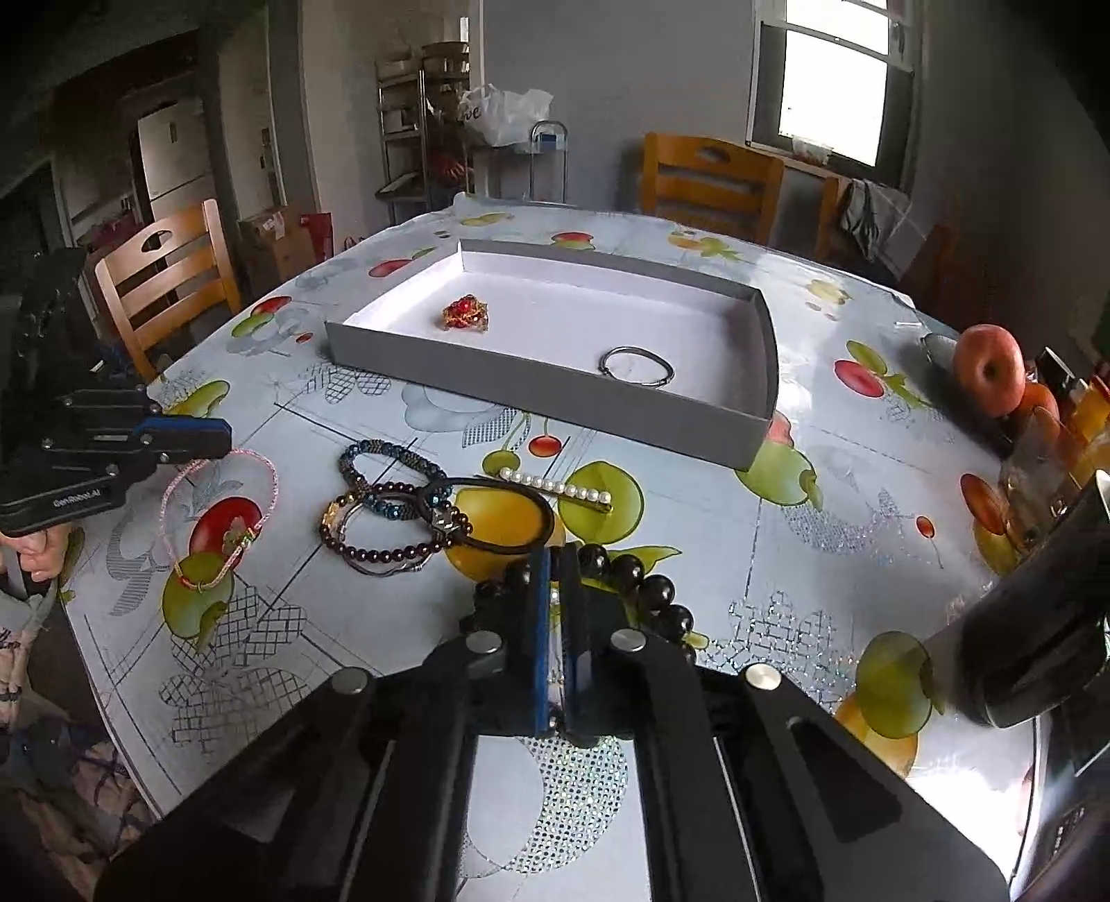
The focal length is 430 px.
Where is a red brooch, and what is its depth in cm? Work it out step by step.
Location: (466, 312)
Opposite edges: (441, 311), (488, 312)
Apparent size = sqrt((488 - 441)**2 + (312 - 311)**2) = 47 px
Actual size ~ 3.7 cm
Distance from the camera = focal length * actual size / apparent size = 430 * 3.7 / 47 = 33.9 cm
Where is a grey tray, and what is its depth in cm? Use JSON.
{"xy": [547, 399], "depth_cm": 23.8}
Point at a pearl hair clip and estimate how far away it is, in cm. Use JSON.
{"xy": [555, 483], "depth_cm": 20.9}
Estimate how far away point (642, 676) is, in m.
0.072
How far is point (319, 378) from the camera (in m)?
0.283
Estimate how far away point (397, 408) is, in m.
0.257
